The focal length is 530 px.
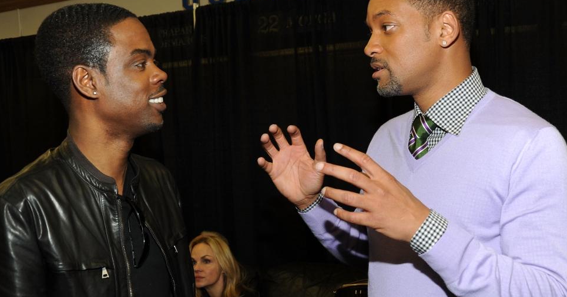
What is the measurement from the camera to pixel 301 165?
1511 mm

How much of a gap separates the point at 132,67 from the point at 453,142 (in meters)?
0.93

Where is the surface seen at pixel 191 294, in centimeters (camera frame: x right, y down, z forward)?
(-28, 45, 167)

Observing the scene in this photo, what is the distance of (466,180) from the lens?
1312mm

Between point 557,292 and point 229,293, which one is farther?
point 229,293

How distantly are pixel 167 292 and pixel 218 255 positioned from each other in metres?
1.84

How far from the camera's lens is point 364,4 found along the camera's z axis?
3.64 meters

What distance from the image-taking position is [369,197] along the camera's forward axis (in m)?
1.07

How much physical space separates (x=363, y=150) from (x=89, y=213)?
250 centimetres

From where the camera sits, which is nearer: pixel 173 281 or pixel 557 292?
pixel 557 292

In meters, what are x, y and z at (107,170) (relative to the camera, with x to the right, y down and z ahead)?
(-0.51, 0.06, 1.55)

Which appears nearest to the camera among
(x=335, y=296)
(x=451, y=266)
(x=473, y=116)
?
(x=451, y=266)

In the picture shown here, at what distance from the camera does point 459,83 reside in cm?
150

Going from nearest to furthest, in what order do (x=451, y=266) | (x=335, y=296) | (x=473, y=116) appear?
(x=451, y=266) → (x=473, y=116) → (x=335, y=296)

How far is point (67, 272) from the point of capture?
1368 millimetres

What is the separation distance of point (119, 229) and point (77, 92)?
0.42 m

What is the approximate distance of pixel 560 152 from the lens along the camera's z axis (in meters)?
1.19

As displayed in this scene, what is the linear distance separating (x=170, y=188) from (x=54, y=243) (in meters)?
0.49

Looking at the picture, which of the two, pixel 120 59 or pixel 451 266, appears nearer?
pixel 451 266

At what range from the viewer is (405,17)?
1.54 m

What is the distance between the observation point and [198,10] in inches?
165

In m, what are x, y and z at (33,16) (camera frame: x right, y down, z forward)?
(-2.52, -1.32, 5.39)

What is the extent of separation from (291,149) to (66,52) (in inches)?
27.6
